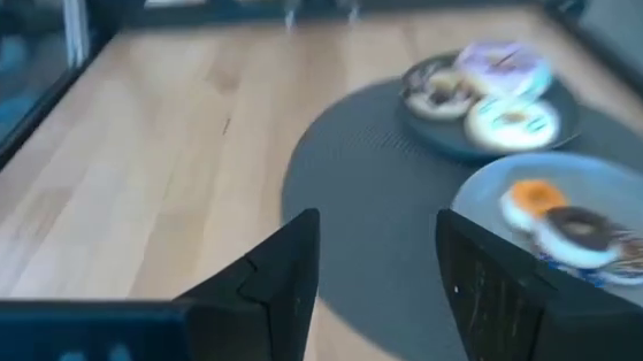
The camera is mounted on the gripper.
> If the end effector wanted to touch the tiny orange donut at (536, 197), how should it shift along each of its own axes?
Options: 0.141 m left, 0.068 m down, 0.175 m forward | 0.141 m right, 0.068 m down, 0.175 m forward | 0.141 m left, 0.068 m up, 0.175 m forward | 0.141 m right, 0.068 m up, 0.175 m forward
0.141 m right, 0.068 m down, 0.175 m forward
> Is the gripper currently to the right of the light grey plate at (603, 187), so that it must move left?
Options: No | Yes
No
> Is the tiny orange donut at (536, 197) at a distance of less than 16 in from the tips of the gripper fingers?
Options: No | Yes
Yes
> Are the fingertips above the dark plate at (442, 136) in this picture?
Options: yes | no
no
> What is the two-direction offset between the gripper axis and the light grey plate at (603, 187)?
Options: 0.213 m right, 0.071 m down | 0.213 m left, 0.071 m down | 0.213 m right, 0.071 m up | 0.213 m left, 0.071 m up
0.213 m right, 0.071 m down
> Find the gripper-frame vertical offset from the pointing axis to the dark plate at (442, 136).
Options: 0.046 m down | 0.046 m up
0.046 m down
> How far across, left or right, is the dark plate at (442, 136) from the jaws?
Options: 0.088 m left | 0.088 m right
0.088 m right
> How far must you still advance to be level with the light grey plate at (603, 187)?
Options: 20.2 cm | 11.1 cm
20.2 cm
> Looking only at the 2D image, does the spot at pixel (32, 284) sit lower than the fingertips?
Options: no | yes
yes
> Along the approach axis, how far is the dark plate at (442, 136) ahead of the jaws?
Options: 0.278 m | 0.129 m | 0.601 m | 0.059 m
0.278 m
